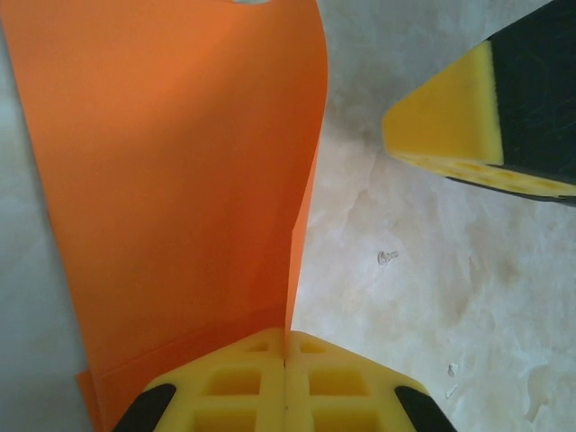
[request] I need to know which is nearer the camera, the spot at pixel x=490, y=312 or the spot at pixel x=112, y=297.
[A] the spot at pixel x=112, y=297 [B] the spot at pixel x=490, y=312
[reply] A
[request] Determine the distance from the spot at pixel x=112, y=297 to the spot at pixel x=26, y=181.
[A] 58 mm [B] 35 mm [C] 21 mm
[reply] B
[request] Report the depth value at the spot at pixel x=430, y=301.
[A] 170 mm [B] 245 mm
[reply] A
[request] Guess how far the spot at pixel x=20, y=92 is from the lens.
[A] 41 mm [B] 85 mm [C] 59 mm
[reply] B
[request] Can you tell how much farther the camera is from the spot at pixel x=406, y=214 than from the spot at pixel x=82, y=73?
[A] 77 mm [B] 153 mm [C] 217 mm [D] 108 mm
[reply] A
[request] The spot at pixel x=430, y=301 to the spot at pixel x=82, y=73, how far?
[A] 319 mm [B] 612 mm [C] 166 mm
[reply] C
[request] Could you work out the distance between the spot at pixel x=406, y=214 and the spot at pixel x=20, y=92?
[A] 151 mm [B] 87 mm
[reply] A
[request] What depth would a depth sensor at the camera report for the spot at pixel x=26, y=181?
[A] 125 mm [B] 84 mm
[reply] B
